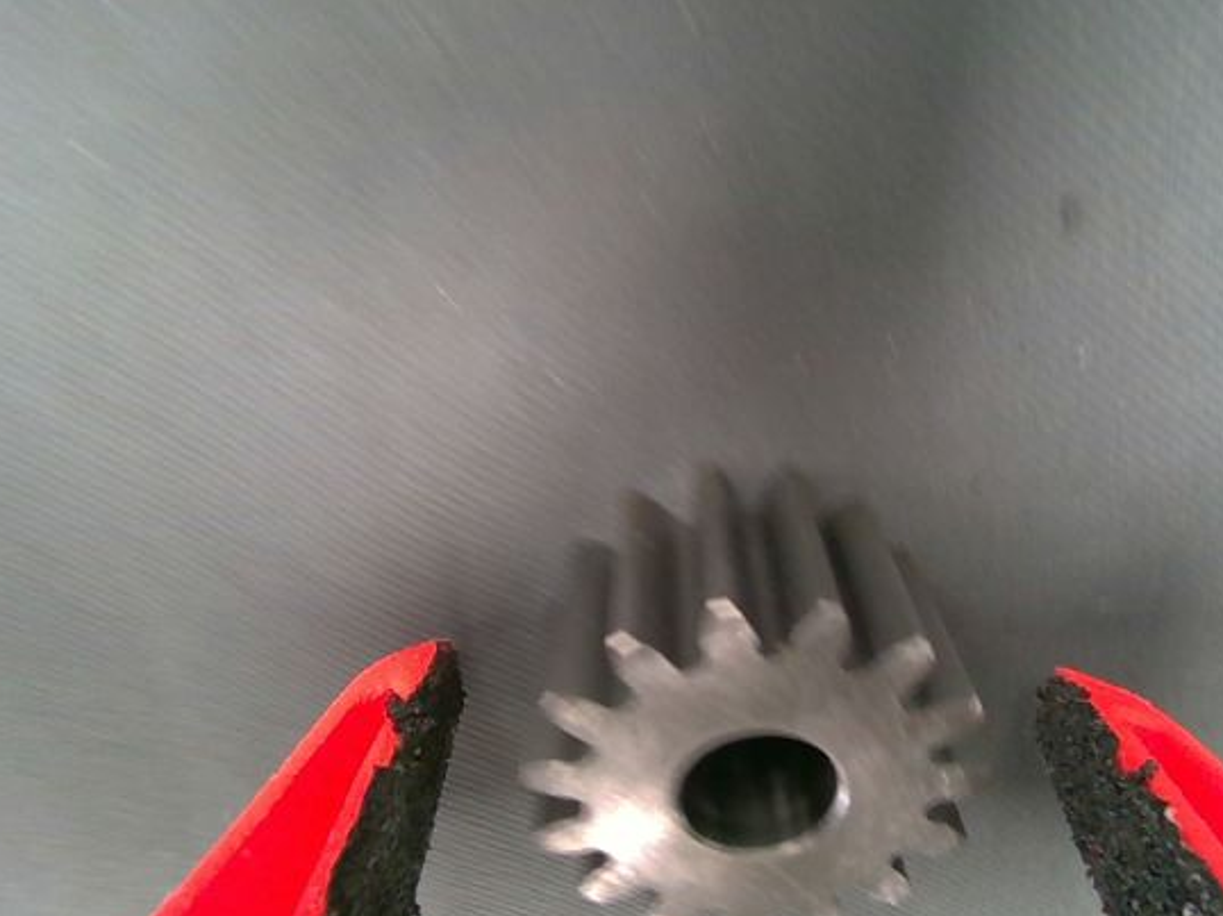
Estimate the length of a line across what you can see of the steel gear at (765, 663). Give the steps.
Actual span ≈ 4.3 cm
Edges: (722, 915), (798, 478)
Apparent span = √((798 - 722)² + (915 - 478)²) = 444 px
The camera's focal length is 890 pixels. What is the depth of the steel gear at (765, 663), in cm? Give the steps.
Distance from the camera = focal length × actual span / apparent span = 890 × 4.3 / 444 = 8.6 cm
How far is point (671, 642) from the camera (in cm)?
7.4
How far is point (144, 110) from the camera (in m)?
0.07
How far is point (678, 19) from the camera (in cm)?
6.9
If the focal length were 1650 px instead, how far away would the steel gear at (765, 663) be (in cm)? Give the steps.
Distance from the camera = focal length × actual span / apparent span = 1650 × 4.3 / 444 = 16.0 cm
